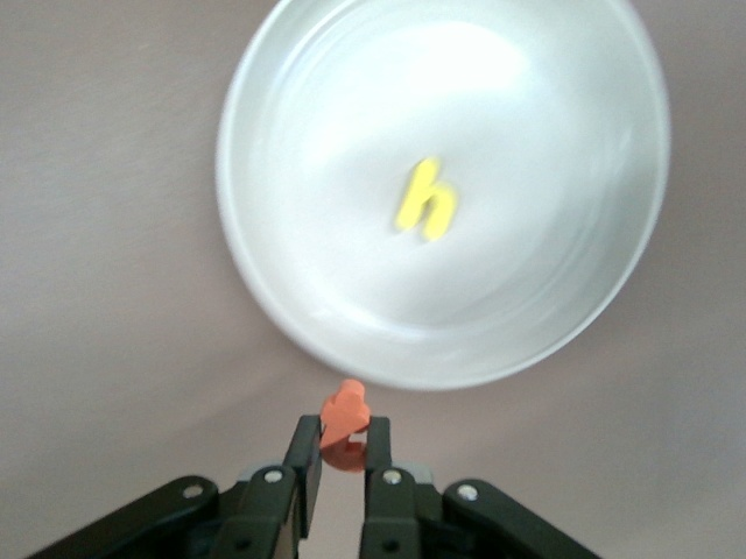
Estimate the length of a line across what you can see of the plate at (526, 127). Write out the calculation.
Actual size: about 20.2 cm
Opposite edges: (217, 195), (663, 195)
Apparent size = 663 - 217 = 446 px
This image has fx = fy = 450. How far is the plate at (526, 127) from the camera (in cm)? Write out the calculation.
Distance from the camera = focal length * actual size / apparent size = 450 * 20.2 / 446 = 20.4 cm
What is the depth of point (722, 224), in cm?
24.3
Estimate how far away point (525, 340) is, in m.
0.231
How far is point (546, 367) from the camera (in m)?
0.257
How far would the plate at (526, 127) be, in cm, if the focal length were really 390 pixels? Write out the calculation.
Distance from the camera = focal length * actual size / apparent size = 390 * 20.2 / 446 = 17.7 cm
